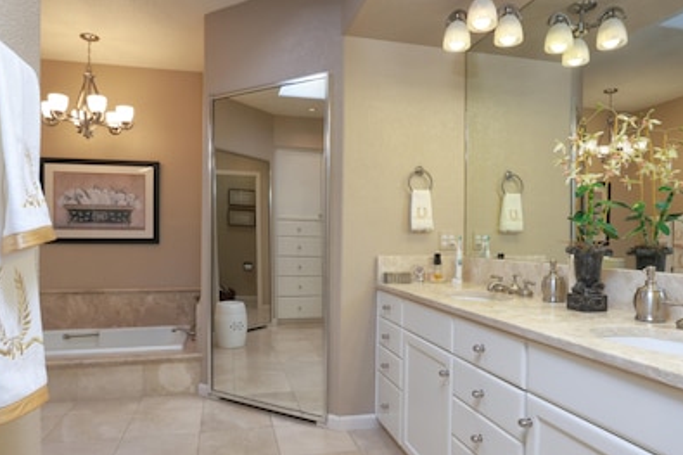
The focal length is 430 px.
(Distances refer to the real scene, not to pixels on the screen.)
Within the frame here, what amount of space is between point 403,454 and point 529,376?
4.06ft

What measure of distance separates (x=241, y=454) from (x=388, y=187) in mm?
1687

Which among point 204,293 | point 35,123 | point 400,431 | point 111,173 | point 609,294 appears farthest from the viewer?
point 111,173

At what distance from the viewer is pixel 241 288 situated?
2982 mm

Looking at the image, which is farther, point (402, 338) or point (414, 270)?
point (414, 270)

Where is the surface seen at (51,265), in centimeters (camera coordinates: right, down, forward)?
(-256, 35, 377)

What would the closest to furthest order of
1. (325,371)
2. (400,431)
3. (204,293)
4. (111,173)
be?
(400,431) → (325,371) → (204,293) → (111,173)

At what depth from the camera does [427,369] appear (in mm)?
1886

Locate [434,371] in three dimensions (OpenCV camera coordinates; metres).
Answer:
(0.40, 0.62, 1.82)

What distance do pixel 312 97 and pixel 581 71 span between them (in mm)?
1474

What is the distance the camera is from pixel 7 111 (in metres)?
0.77

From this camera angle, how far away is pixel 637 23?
1643mm

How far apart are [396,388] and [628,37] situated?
185 centimetres

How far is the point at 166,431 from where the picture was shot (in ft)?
8.09

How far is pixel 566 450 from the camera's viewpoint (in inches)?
43.0

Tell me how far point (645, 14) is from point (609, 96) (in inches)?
11.5

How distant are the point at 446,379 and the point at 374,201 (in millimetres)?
1185

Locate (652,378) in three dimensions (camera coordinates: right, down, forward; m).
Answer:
(0.64, 0.31, 0.87)

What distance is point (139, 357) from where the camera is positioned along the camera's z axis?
10.1ft

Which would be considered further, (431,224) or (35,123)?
(431,224)

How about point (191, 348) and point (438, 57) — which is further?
point (191, 348)

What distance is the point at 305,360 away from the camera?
2.74m

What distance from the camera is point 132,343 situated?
3748 mm
